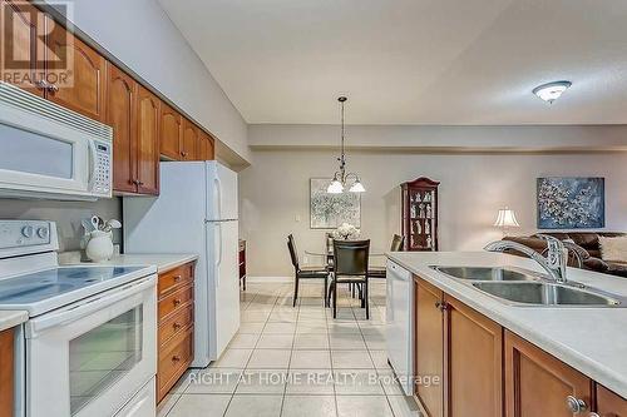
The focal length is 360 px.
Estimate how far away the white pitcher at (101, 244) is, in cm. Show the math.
Opposite edges: (99, 230), (99, 262)
Actual span ~ 18.9 cm
Span in pixels = 262 - 230 = 32 px
Depth = focal length * actual span / span in pixels = 360 * 18.9 / 32 = 212.6 cm
